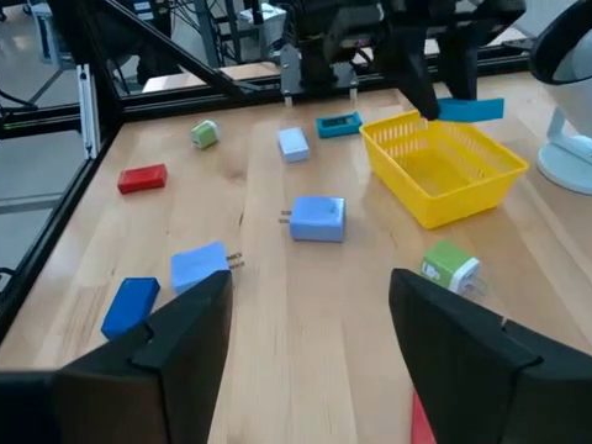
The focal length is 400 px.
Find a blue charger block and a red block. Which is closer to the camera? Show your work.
Blue charger block: pixel (317, 222), depth ~ 41.2 cm
Red block: pixel (147, 178), depth ~ 53.6 cm
Compare the depths: 41.2 < 53.6
Answer: blue charger block
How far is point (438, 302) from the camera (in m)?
0.08
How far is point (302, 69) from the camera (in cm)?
67.2
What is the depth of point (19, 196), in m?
2.11
